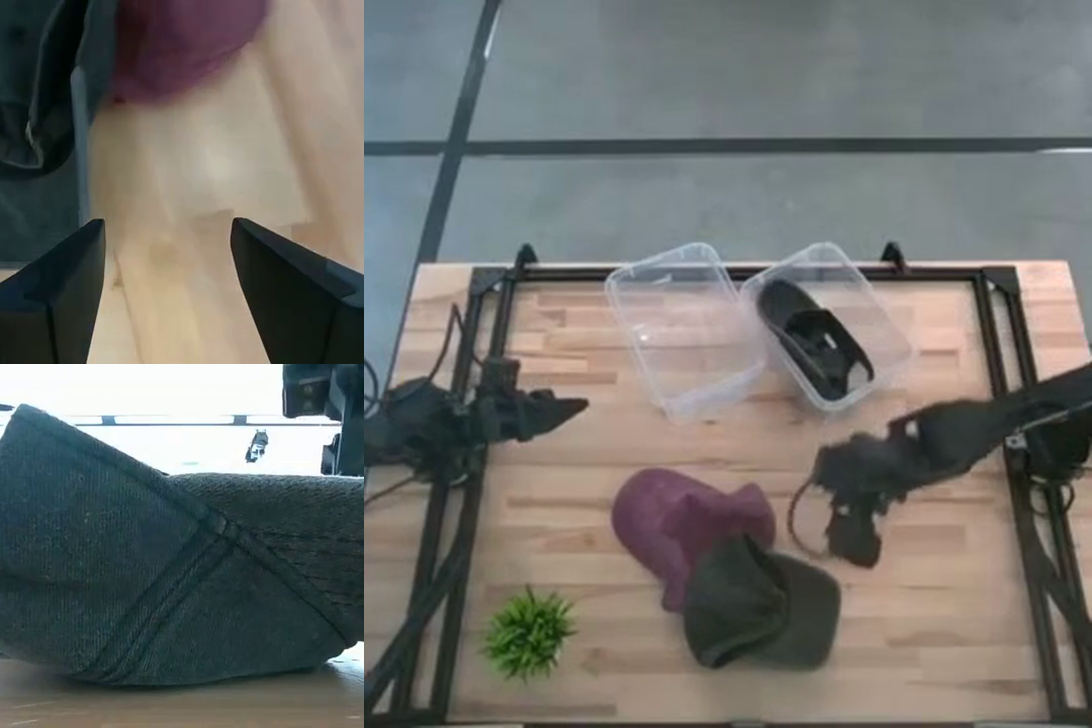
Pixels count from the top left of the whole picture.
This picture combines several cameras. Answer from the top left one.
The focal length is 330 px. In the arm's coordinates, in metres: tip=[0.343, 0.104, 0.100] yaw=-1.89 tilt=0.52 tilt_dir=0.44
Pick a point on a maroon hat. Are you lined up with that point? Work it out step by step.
Maroon hat: at (175, 40)
Going straight down, the gripper lands at: (226, 212)
Gap right in the picture ≈ -0.029 m
Gap up in the picture ≈ 0.111 m
Picture right, in the arm's axes = (cos(yaw), sin(yaw)) = (cos(-1.89), sin(-1.89)) = (-0.314, -0.949)
Picture up, in the arm's axes = (-sin(yaw), cos(yaw)) = (0.949, -0.314)
Move = gap right × picture right + gap up × picture up = -0.029 × (-0.314, -0.949) + 0.111 × (0.949, -0.314) = (0.114, -0.007) m
Goal = tip + move = (0.343, 0.104) + (0.114, -0.007) = (0.457, 0.097) m
Distance to move = √(0.114² + (-0.007)²) = 0.114 m
Lined up (within 0.02 m)? 0.114 ≥ 0.02, so no
